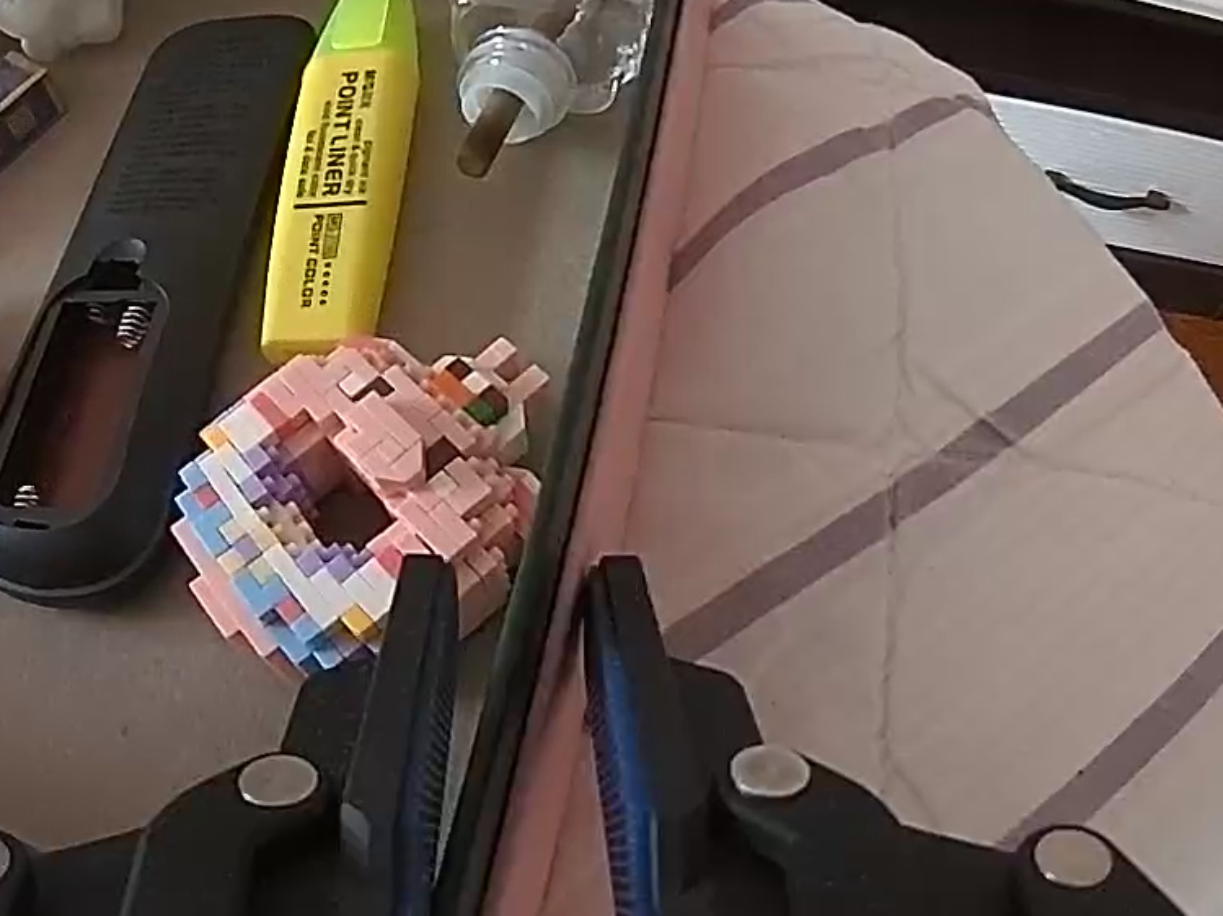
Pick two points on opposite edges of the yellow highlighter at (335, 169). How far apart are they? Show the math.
Real size ≈ 2.5 cm
Endpoints: (287, 161), (403, 182)
Apparent size = √((403 - 287)² + (182 - 161)²) = 118 px
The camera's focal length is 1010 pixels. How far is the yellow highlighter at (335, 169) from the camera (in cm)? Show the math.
Distance = focal length × real size / apparent size = 1010 × 2.5 / 118 = 21.4 cm
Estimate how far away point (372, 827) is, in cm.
7.2
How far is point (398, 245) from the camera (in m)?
0.200
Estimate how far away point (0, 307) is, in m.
0.206
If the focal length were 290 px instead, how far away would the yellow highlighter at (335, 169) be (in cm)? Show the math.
Distance = focal length × real size / apparent size = 290 × 2.5 / 118 = 6.1 cm
